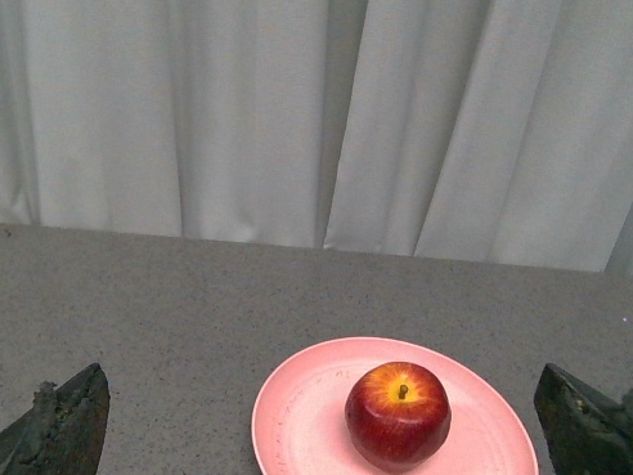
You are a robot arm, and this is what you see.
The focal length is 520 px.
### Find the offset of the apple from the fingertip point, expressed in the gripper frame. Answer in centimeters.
8.4 cm to the right, 20.1 cm down, 19.8 cm forward

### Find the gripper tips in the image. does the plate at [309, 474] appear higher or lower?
lower

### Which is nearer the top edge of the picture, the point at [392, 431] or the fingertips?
the fingertips

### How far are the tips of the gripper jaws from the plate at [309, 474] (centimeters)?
33.0 cm

